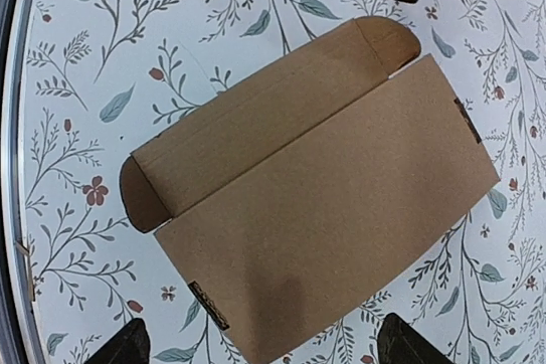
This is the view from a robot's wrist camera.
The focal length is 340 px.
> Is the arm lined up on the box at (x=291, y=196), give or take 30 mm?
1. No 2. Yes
2
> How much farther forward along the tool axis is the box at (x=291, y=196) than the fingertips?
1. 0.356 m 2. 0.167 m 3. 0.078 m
3
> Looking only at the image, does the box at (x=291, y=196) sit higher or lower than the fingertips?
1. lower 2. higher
2
